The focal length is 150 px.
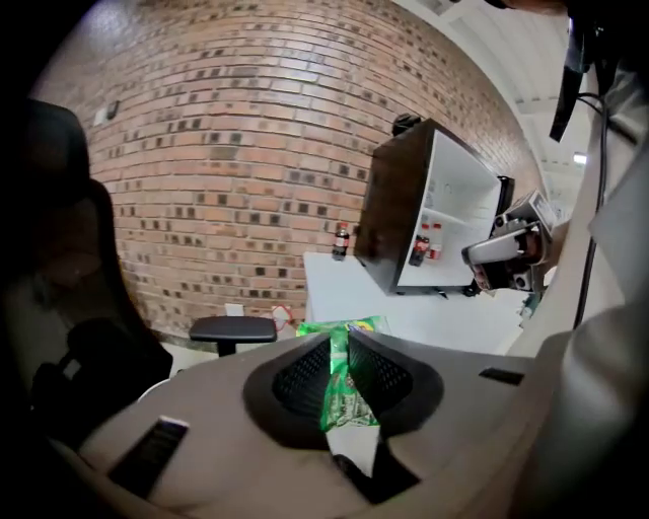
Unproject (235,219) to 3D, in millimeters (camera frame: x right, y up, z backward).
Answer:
(-381, 149, -535)

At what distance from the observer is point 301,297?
28.94 inches

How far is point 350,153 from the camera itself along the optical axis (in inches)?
21.19

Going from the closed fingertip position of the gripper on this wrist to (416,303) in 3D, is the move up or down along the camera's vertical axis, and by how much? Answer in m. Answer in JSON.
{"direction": "down", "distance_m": 0.078}

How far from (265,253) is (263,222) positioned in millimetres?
133

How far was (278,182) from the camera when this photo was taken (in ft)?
1.729

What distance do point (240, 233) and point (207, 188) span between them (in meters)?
0.226

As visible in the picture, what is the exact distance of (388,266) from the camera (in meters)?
0.415

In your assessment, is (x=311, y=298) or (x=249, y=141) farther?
(x=249, y=141)

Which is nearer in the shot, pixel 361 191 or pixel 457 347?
pixel 457 347

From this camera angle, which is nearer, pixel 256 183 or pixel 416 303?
pixel 416 303

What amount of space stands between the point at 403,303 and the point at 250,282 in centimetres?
62.0

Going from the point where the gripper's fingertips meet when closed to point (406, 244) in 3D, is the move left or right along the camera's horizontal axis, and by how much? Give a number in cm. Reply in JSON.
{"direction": "right", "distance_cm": 17.4}

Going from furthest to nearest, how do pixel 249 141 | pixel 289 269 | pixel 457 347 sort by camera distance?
pixel 289 269
pixel 249 141
pixel 457 347

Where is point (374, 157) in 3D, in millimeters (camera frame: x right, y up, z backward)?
(167, 396, -534)

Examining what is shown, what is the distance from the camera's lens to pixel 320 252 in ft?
2.181

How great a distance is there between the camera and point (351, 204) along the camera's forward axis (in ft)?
2.031

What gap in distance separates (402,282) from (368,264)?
16.1 centimetres

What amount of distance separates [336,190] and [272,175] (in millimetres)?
253

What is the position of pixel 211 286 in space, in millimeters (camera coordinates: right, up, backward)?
(-569, -138, -603)

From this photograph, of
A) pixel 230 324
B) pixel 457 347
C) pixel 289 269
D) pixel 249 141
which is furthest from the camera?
pixel 289 269

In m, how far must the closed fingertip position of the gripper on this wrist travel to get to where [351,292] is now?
0.299

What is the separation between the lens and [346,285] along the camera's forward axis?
433 mm

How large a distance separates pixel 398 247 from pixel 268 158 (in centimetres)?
54.1

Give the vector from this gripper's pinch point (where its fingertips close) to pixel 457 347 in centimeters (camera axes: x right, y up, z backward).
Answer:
(26.6, -14.4, -14.0)

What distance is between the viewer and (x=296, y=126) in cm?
45.9

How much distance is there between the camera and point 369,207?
56.0cm
